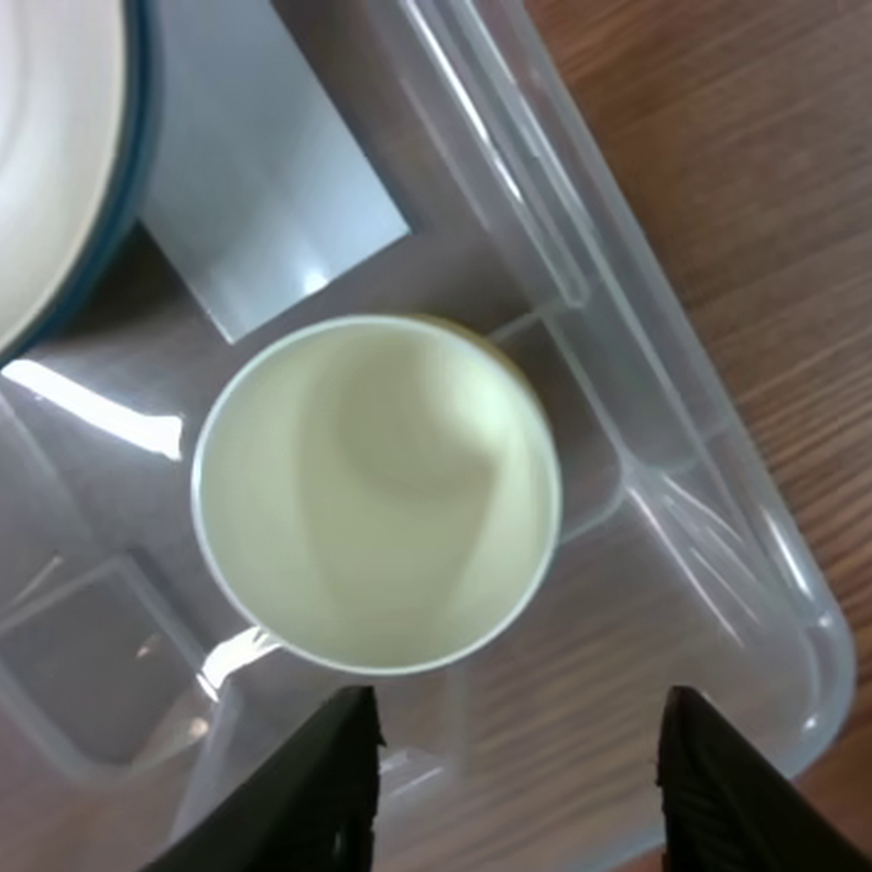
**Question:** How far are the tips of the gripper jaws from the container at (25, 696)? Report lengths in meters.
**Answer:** Straight-line range from the fingertips to the container at (25, 696): 0.280 meters.

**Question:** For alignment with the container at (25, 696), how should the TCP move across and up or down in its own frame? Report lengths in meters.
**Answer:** The alignment correction needed for the container at (25, 696) in the gripper frame is 0.187 meters to the left and 0.143 meters down.

